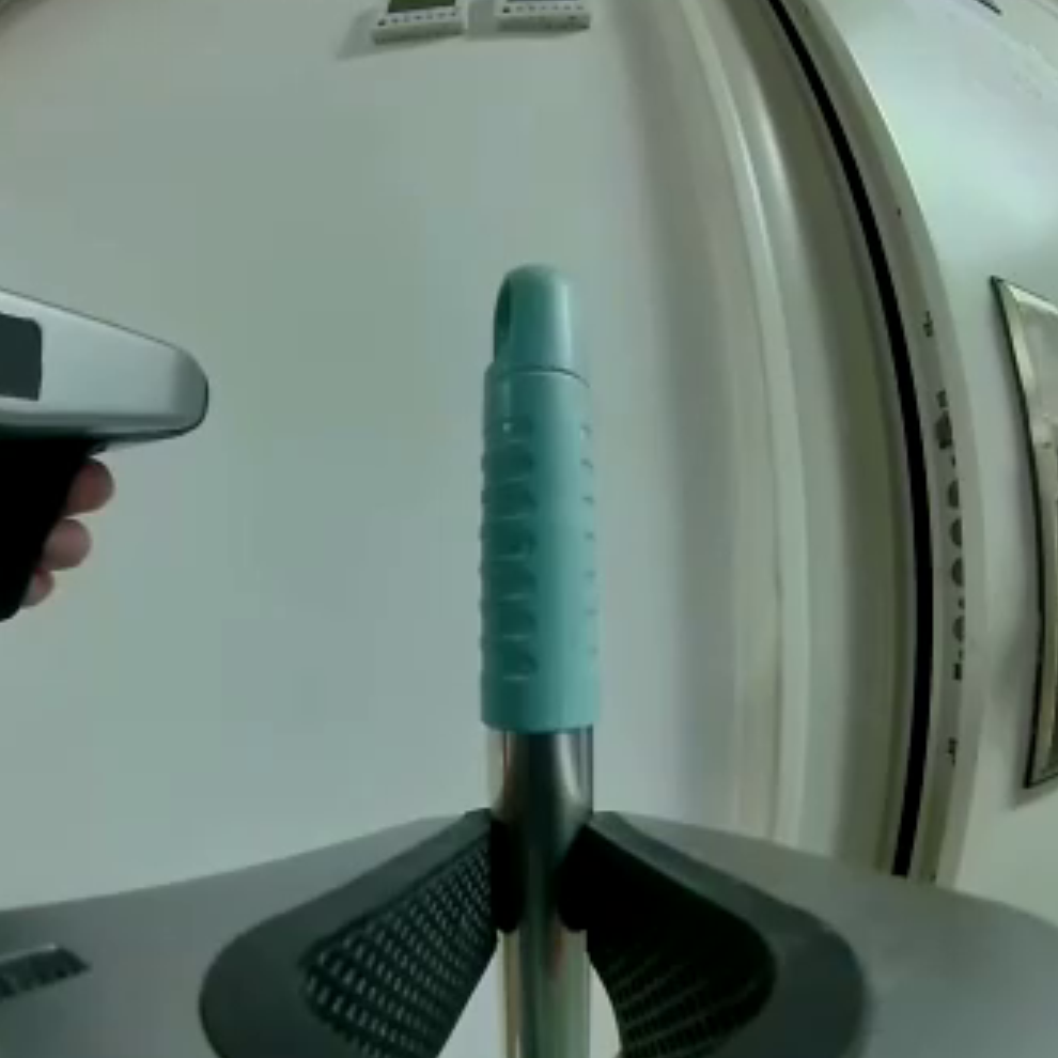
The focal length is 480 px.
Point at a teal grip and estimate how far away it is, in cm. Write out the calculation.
Location: (540, 581)
Endpoints: (482, 498), (594, 498)
Apparent size = 594 − 482 = 112 px
Physical size ≈ 2.5 cm
Depth = focal length × physical size / apparent size = 480 × 2.5 / 112 = 10.7 cm
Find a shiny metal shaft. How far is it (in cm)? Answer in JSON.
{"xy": [546, 771], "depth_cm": 9.7}
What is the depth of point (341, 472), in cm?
28.5
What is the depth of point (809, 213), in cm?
28.9
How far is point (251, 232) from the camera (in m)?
0.290
